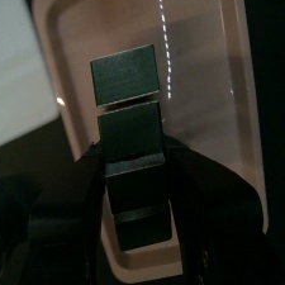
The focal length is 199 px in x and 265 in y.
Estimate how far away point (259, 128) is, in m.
0.170
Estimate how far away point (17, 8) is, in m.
0.163
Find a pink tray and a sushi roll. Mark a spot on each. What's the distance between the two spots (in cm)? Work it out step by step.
Pink tray: pixel (213, 88), depth ≈ 17.0 cm
Sushi roll: pixel (126, 81), depth ≈ 9.8 cm
Difference across the image ≈ 7.7 cm
Depth difference = 17.0 − 9.8 = 7.2 cm
Total distance = √(difference across the image² + depth difference²) = √(7.7² + 7.2²) = 10.5 cm
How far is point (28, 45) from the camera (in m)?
0.169
